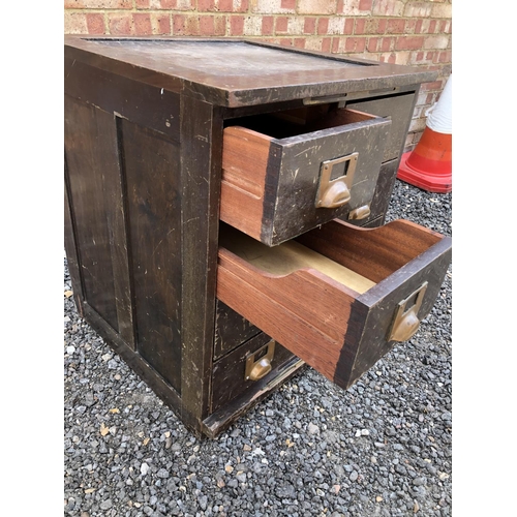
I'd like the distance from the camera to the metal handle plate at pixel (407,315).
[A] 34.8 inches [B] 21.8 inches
A

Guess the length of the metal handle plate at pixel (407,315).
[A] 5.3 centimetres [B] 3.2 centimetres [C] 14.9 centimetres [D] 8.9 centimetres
D

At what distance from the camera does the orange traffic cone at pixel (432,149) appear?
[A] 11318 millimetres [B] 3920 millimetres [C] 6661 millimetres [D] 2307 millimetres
D

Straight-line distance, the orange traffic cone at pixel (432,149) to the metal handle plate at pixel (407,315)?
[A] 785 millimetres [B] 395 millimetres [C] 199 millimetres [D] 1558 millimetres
D

